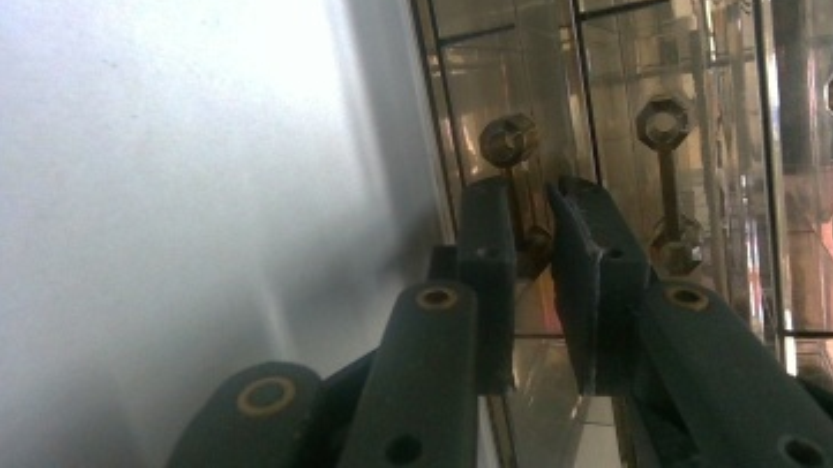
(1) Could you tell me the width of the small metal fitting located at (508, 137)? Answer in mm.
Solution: 11 millimetres
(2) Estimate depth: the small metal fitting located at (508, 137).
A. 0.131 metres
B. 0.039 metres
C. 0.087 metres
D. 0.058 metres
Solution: C.
